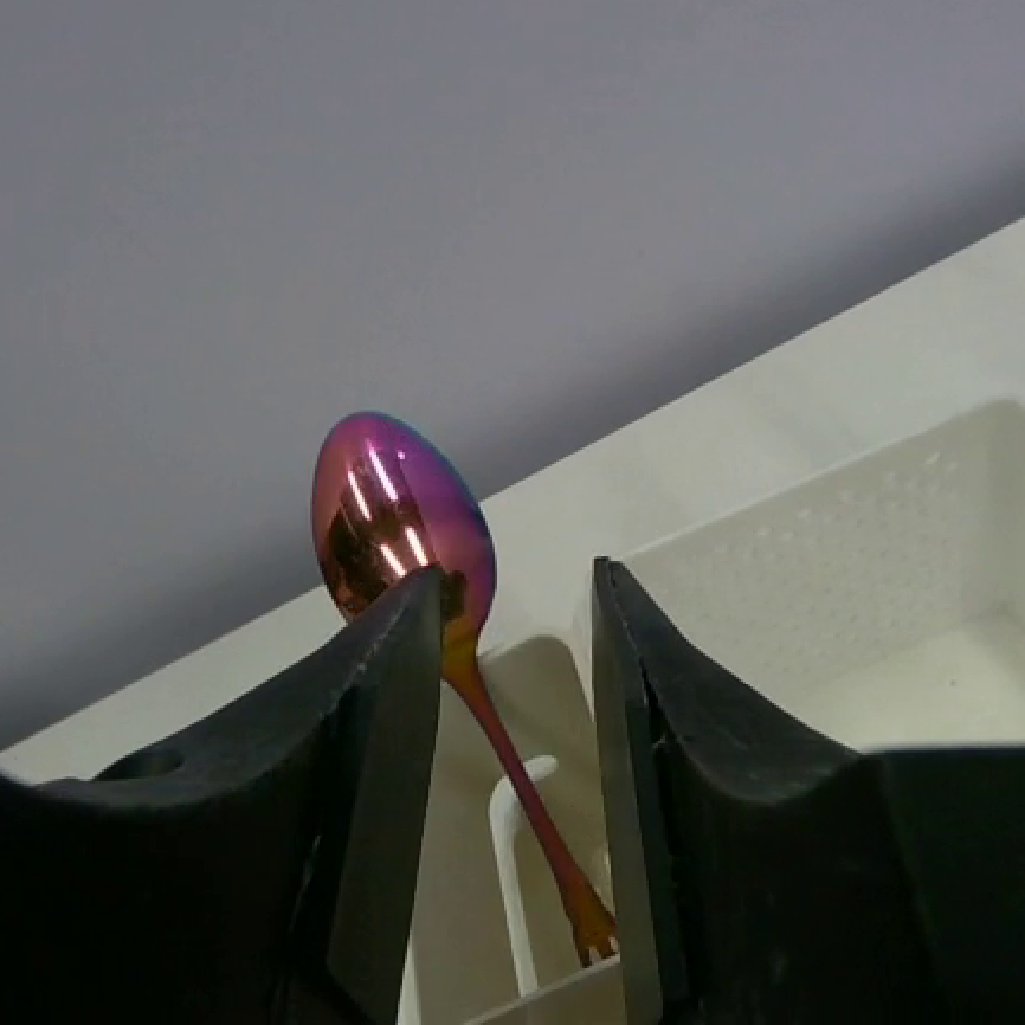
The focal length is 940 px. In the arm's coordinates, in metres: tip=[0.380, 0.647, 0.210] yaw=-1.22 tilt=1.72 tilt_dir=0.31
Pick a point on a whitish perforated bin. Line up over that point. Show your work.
Whitish perforated bin: at (948, 588)
Where the gripper would land: (704, 960)
Gap right in the picture ≈ 0.090 m
Gap up in the picture ≈ 0.083 m
Picture right, in the arm's axes = (cos(yaw), sin(yaw)) = (cos(-1.22), sin(-1.22)) = (0.344, -0.939)
Picture up, in the arm's axes = (-sin(yaw), cos(yaw)) = (0.939, 0.344)
Move = gap right × picture right + gap up × picture up = 0.090 × (0.344, -0.939) + 0.083 × (0.939, 0.344) = (0.109, -0.056) m
Goal = tip + move = (0.380, 0.647) + (0.109, -0.056) = (0.489, 0.591) m
Length of the move = √(0.109² + (-0.056)²) = 0.123 m
Lined up to begin with (within 0.02 m)? 0.123 ≥ 0.02, so no
